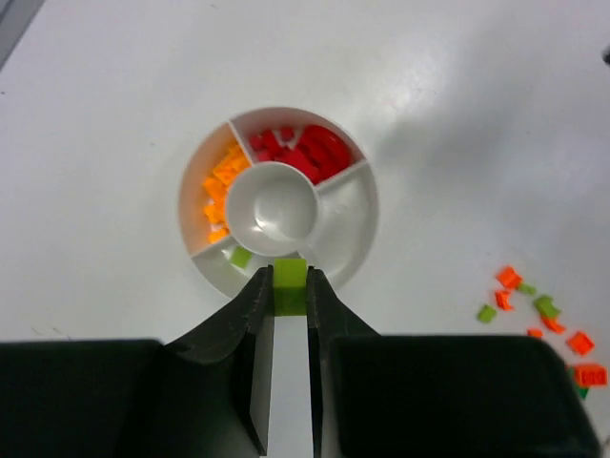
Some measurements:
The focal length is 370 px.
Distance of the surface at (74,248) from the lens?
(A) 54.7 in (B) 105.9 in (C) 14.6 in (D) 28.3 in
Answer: C
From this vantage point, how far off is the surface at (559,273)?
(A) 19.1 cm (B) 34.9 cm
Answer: B
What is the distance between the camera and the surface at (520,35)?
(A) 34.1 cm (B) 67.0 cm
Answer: A
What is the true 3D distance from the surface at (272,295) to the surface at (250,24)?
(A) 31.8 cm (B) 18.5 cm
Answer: A
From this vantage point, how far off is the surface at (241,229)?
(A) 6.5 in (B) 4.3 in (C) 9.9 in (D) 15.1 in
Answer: C
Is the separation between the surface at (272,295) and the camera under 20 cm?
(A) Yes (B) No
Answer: A
